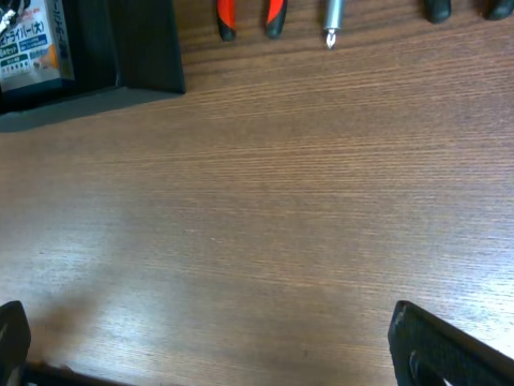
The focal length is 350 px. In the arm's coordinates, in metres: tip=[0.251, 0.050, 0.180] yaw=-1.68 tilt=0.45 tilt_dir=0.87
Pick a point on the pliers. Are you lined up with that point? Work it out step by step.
Pliers: at (274, 33)
Going straight down, the gripper lands at: (305, 196)
Error right in the image ≈ -0.026 m
Error up in the image ≈ 0.118 m
Image right, in the arm's axes = (cos(yaw), sin(yaw)) = (cos(-1.68), sin(-1.68)) = (-0.109, -0.994)
Image up, in the arm's axes = (-sin(yaw), cos(yaw)) = (0.994, -0.109)
Move = error right × image right + error up × image up = -0.026 × (-0.109, -0.994) + 0.118 × (0.994, -0.109) = (0.120, 0.013) m
Goal = tip + move = (0.251, 0.050) + (0.120, 0.013) = (0.371, 0.063) m
Distance to move = √(0.120² + 0.013²) = 0.121 m
Lined up (within 0.02 m)? 0.121 ≥ 0.02, so no
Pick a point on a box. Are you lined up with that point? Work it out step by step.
Box: at (124, 49)
Going straight down, the gripper lands at: (305, 196)
Error right in the image ≈ -0.108 m
Error up in the image ≈ 0.100 m
Image right, in the arm's axes = (cos(yaw), sin(yaw)) = (cos(-1.68), sin(-1.68)) = (-0.109, -0.994)
Image up, in the arm's axes = (-sin(yaw), cos(yaw)) = (0.994, -0.109)
Move = error right × image right + error up × image up = -0.108 × (-0.109, -0.994) + 0.100 × (0.994, -0.109) = (0.111, 0.096) m
Goal = tip + move = (0.251, 0.050) + (0.111, 0.096) = (0.362, 0.146) m
Distance to move = √(0.111² + 0.096²) = 0.147 m
Lined up (within 0.02 m)? 0.147 ≥ 0.02, so no
